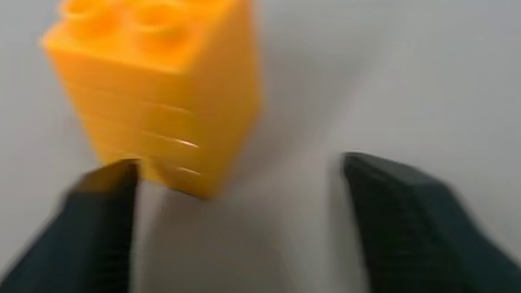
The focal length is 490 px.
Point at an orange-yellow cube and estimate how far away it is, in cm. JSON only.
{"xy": [153, 49], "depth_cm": 8.6}
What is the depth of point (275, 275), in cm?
9.2
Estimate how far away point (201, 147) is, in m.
0.10
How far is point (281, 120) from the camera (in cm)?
11.8
